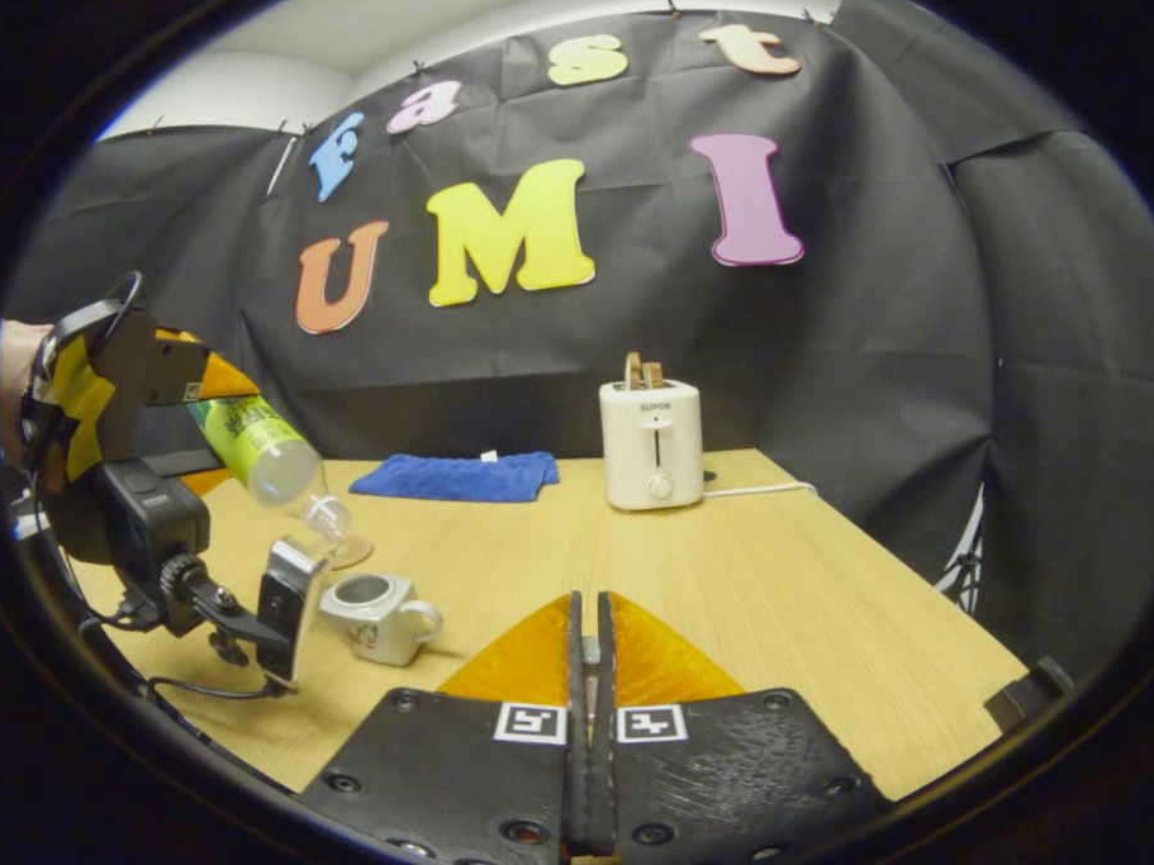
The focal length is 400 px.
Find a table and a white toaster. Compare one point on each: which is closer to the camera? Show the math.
Table: pixel (796, 613), depth ≈ 23.9 cm
White toaster: pixel (653, 445), depth ≈ 47.6 cm
Depths: 23.9 < 47.6
Answer: table
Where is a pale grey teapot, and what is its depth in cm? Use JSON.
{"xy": [376, 613], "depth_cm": 19.2}
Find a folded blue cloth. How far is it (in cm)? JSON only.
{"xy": [454, 475], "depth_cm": 64.8}
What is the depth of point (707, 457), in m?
0.702
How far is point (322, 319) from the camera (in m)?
0.822
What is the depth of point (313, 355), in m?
0.832
